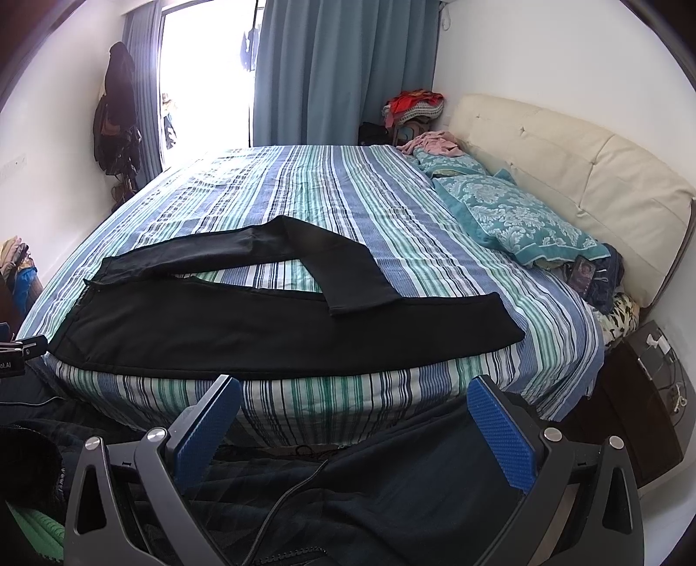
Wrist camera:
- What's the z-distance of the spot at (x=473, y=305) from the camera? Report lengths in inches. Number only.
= 18.7
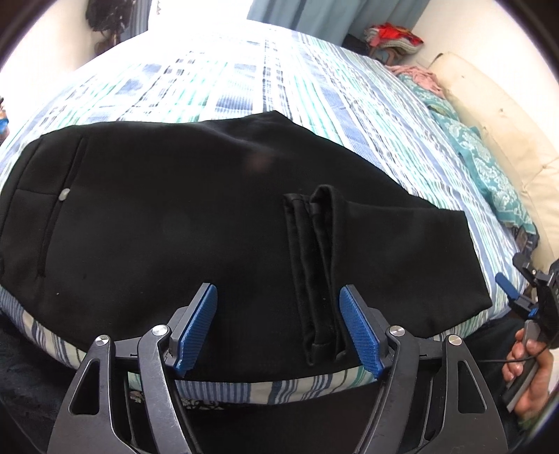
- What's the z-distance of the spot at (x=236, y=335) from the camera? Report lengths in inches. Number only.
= 4.8
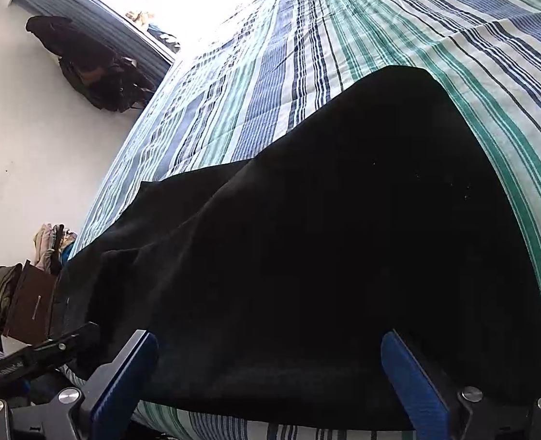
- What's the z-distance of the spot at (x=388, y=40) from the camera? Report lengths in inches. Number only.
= 10.3
